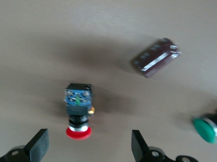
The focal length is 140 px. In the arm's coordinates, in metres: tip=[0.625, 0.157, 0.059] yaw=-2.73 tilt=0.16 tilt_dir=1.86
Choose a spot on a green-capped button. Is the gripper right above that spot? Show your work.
Green-capped button: pixel (205, 129)
Going straight down, the gripper lands at: (93, 111)
Offset right in the picture ≈ 0.169 m
Offset up in the picture ≈ -0.029 m
Picture right, in the arm's axes = (cos(yaw), sin(yaw)) = (cos(-2.73), sin(-2.73)) = (-0.916, -0.400)
Picture up, in the arm's axes = (-sin(yaw), cos(yaw)) = (0.400, -0.916)
Move = offset right · picture right + offset up · picture up = 0.169 · (-0.916, -0.400) + (-0.029) · (0.400, -0.916) = (-0.166, -0.041) m
New position = tip + move = (0.625, 0.157) + (-0.166, -0.041) = (0.459, 0.116) m
Length of the move = √((-0.166)² + (-0.041)²) = 0.171 m
Lined up (within 0.02 m)? 0.171 ≥ 0.02, so no
